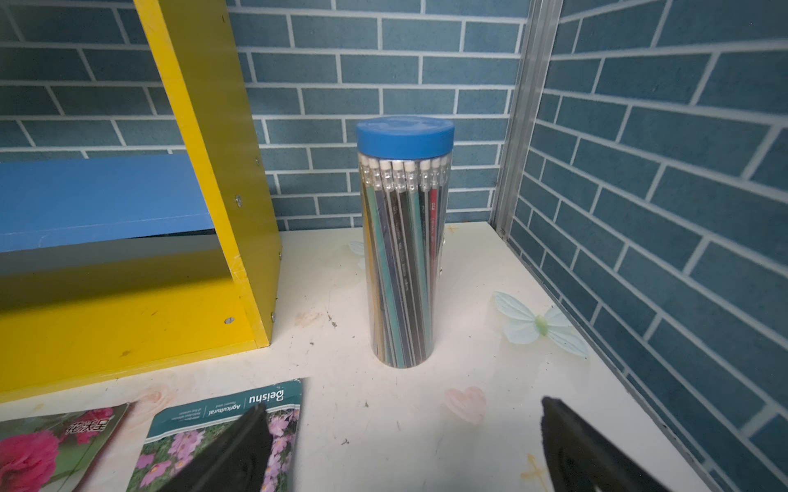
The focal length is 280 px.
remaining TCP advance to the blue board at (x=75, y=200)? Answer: 6.6 inches
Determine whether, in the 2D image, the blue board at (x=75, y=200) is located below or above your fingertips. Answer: above
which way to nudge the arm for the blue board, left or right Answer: left
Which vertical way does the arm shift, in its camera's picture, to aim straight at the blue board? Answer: up
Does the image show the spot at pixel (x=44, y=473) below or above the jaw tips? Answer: below
